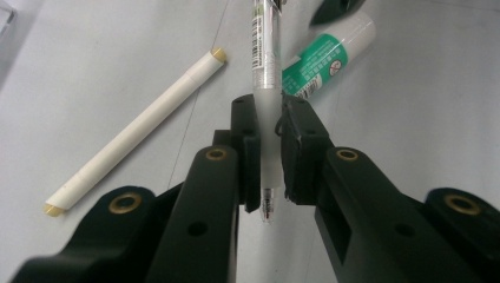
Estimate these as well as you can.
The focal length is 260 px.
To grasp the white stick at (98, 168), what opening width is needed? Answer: 0.012m
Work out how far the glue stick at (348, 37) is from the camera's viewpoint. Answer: 0.149m
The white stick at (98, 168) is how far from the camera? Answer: 0.155m
